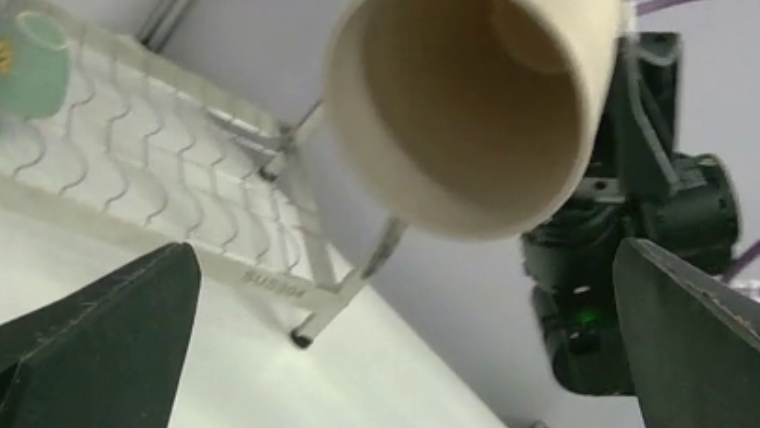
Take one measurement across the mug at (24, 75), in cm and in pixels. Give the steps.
True span ≈ 8.9 cm
Opposite edges: (8, 109), (53, 19)
Apparent span = √((53 − 8)² + (109 − 19)²) = 101 px
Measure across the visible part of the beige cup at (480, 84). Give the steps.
True span ≈ 8.6 cm
Opposite edges: (330, 51), (602, 111)
Apparent span = √((602 − 330)² + (111 − 51)²) = 279 px
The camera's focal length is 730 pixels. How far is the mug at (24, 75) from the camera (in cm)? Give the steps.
Depth = focal length × true span ÷ apparent span = 730 × 8.9 ÷ 101 = 64.3 cm
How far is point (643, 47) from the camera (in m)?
0.351
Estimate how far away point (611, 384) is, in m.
0.430
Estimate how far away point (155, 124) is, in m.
0.757
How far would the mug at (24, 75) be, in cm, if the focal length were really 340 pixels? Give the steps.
Depth = focal length × true span ÷ apparent span = 340 × 8.9 ÷ 101 = 30.0 cm
